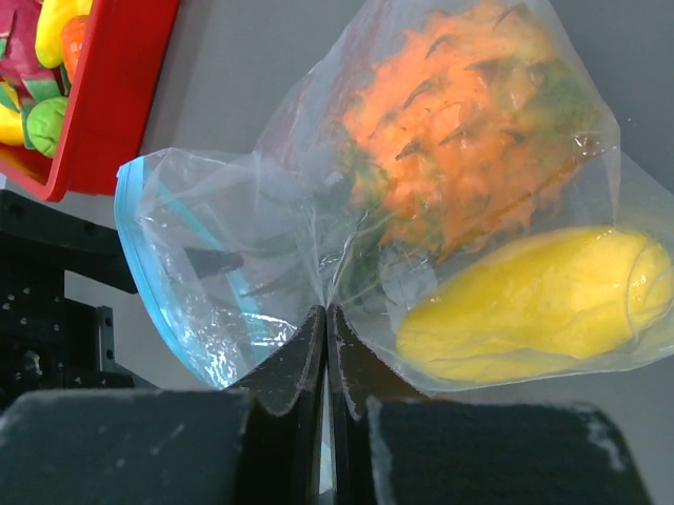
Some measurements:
Quick one: depth of the spot at (647, 262)? Report lengths in inches. Number only.

7.1

Now determine: the spot at (192, 114) or the spot at (445, 49), which is farther from the camera?

spot at (192, 114)

What is the depth value of the spot at (67, 153)? Report lengths in inches. Number only.

14.3

How far does the spot at (526, 355) lie from the point of view of this shot? Report lengths in inches. Number only.

7.8

Determine whether the spot at (34, 359) is located at a distance greater than 3in from the camera. (yes/no)

Yes.

